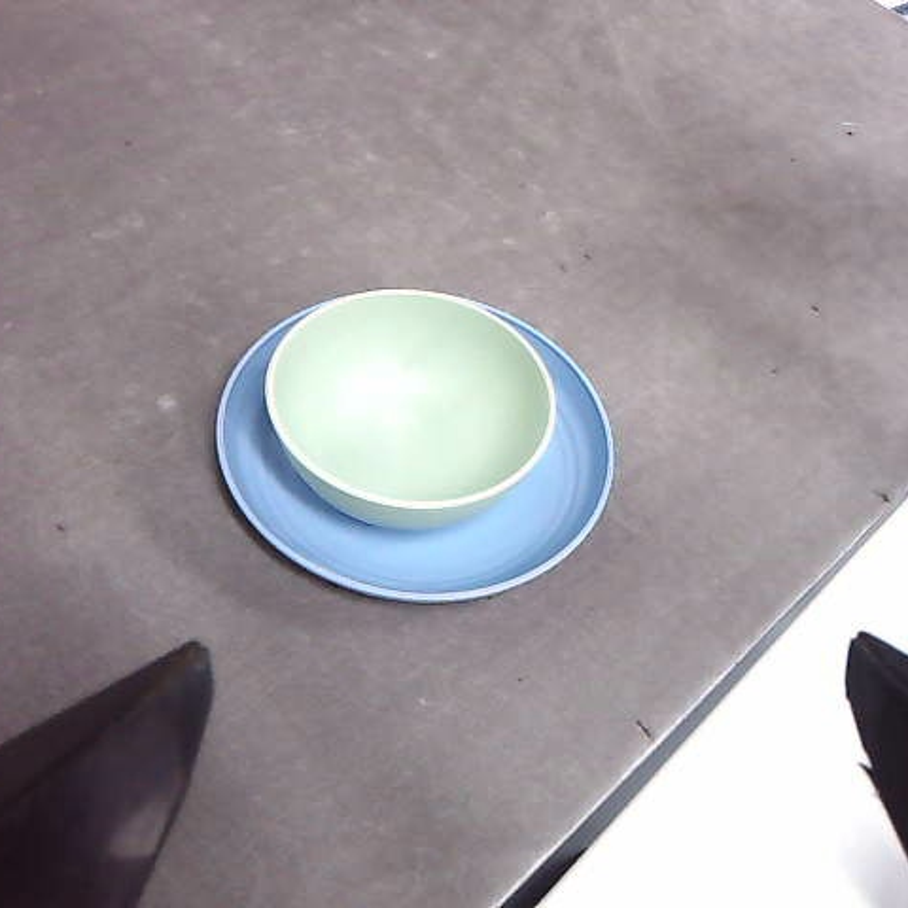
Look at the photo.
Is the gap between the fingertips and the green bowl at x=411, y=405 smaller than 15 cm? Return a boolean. False
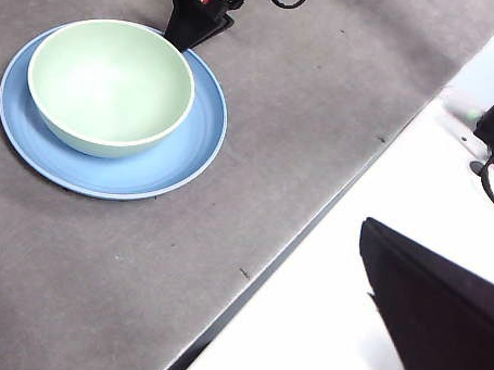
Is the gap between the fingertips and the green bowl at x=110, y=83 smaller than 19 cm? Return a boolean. False
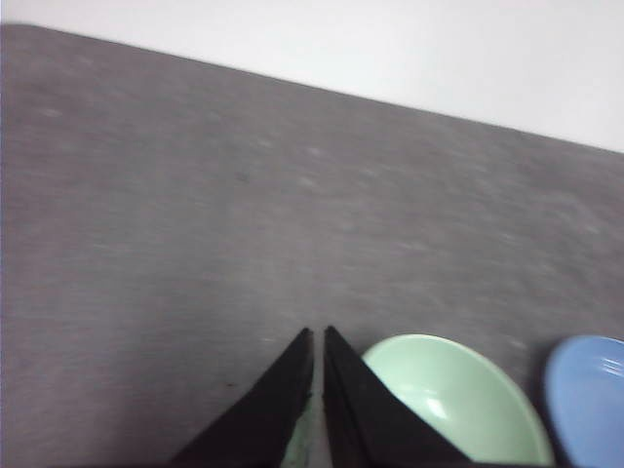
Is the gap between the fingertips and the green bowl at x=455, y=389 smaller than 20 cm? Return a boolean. False
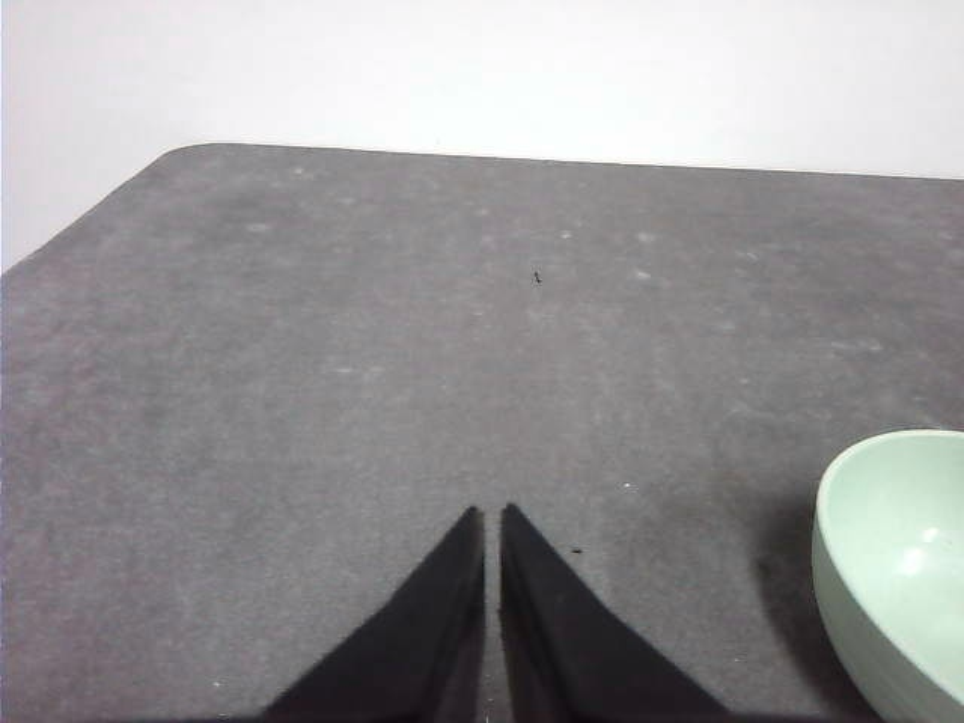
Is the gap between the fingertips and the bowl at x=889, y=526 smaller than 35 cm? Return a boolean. True
